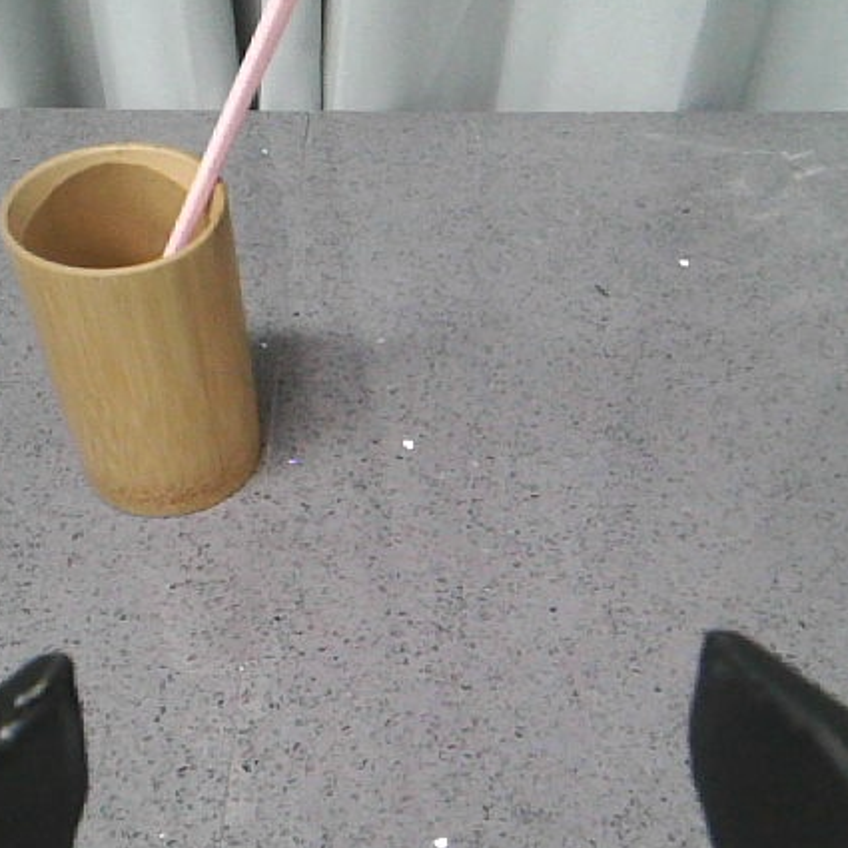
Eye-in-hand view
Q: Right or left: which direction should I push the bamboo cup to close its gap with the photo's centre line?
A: Right
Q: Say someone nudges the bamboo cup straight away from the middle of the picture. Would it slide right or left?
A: Left
